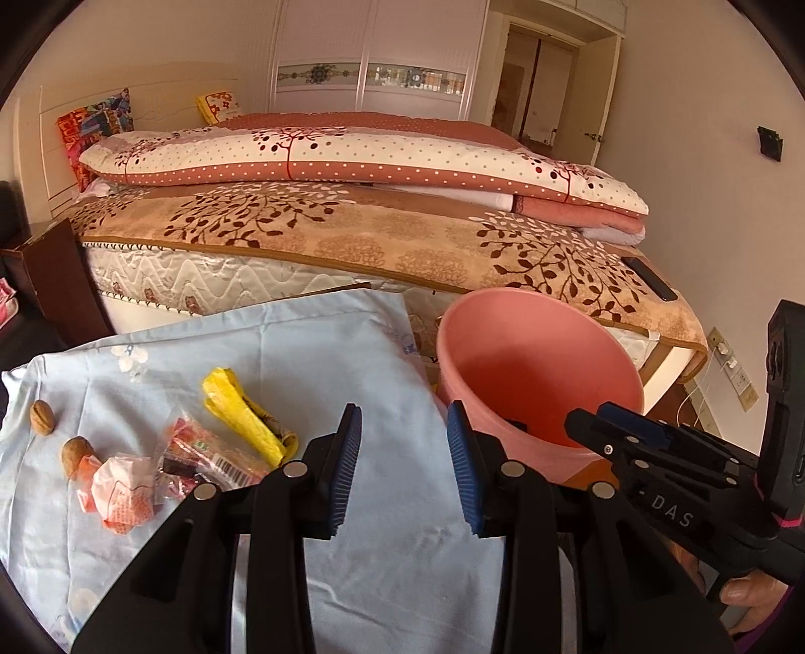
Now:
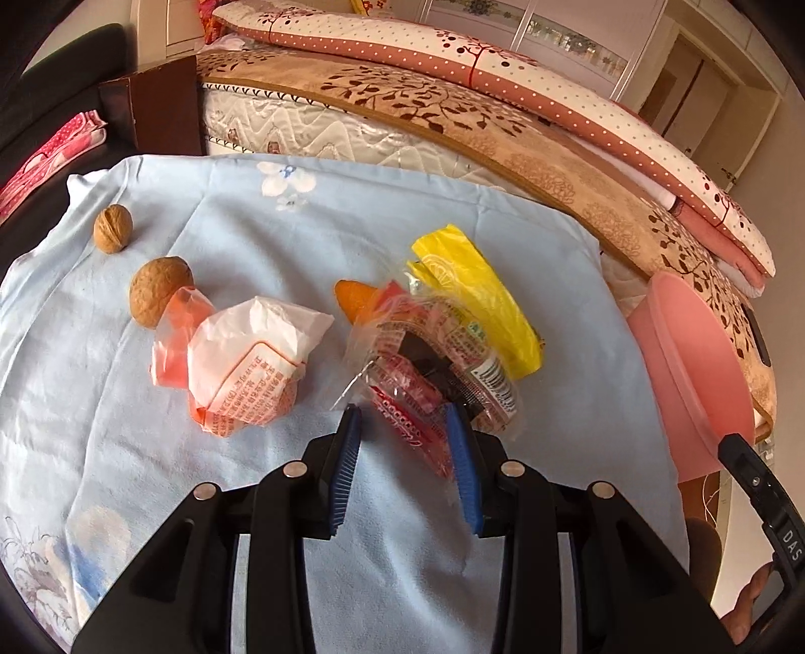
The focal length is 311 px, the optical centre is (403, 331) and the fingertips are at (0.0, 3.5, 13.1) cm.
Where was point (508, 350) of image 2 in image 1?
[267, 448]
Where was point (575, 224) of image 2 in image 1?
[367, 294]
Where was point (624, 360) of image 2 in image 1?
[411, 413]
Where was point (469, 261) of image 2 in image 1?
[228, 392]
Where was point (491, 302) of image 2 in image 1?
[241, 420]
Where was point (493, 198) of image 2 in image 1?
[276, 311]
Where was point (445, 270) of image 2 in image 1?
[218, 402]
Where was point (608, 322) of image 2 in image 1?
[390, 382]
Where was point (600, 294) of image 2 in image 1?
[386, 357]
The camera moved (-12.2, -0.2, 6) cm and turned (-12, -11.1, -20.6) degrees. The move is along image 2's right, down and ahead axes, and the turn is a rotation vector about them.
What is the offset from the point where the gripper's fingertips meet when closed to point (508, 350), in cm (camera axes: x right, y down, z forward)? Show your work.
Match in image 1: (267, 448)
Lens distortion: too large to triangulate
Depth by eye ≈ 15.1 cm
Right of the camera ≈ 5.3 cm
Down from the camera ≈ 1.0 cm
Offset = (right, down, depth) - fingertips = (5.3, 1.0, 15.1) - (0.0, 3.5, 13.1) = (5.3, -2.5, 2.0) cm
Would closing now pinch that exact spot? no
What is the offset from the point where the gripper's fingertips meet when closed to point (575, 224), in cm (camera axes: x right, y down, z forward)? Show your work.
Match in image 1: (367, 294)
Lens distortion: too large to triangulate
Depth by eye ≈ 26.8 cm
Right of the camera ≈ 17.5 cm
Down from the camera ≈ -10.9 cm
Offset = (right, down, depth) - fingertips = (17.5, -10.9, 26.8) - (0.0, 3.5, 13.1) = (17.5, -14.4, 13.7) cm
Would closing now pinch that exact spot? no
